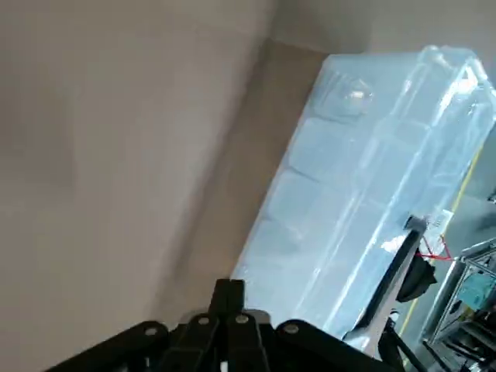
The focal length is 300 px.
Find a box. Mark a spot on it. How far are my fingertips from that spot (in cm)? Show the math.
Where the fingertips would meet: pixel (232, 292), depth ≈ 15.6 cm
Box: pixel (372, 210), depth ≈ 22.4 cm
Forward = object depth - fingertip depth = 22.4 - 15.6 = 6.8 cm
Right of the fingertips ≈ 10.1 cm
Down from the fingertips ≈ -3.7 cm
Distance = √(forward² + right² + down²) = √(6.8² + 10.1² + (-3.7)²) = 12.7 cm
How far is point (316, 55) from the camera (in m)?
0.275
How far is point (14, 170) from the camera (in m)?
0.192
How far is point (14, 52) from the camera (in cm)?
17.0
